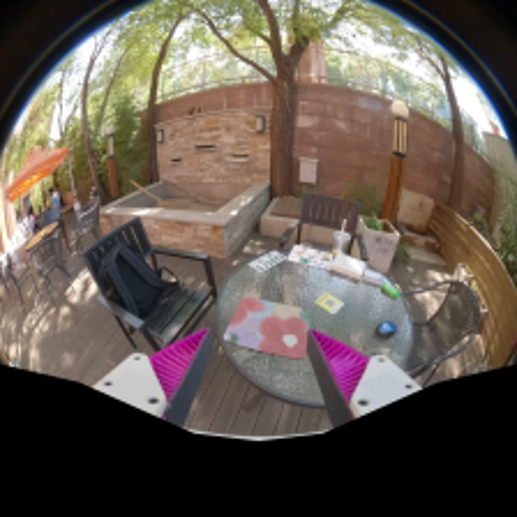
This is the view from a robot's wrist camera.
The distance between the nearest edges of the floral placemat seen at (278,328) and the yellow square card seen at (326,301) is 3 inches.
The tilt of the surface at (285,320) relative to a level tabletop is 1°.
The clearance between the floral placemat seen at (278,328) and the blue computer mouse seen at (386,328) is 10 inches.
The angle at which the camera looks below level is 33°.
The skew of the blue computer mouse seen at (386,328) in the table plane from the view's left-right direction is 6°.
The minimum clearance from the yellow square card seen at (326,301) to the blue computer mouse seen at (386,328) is 7 inches.
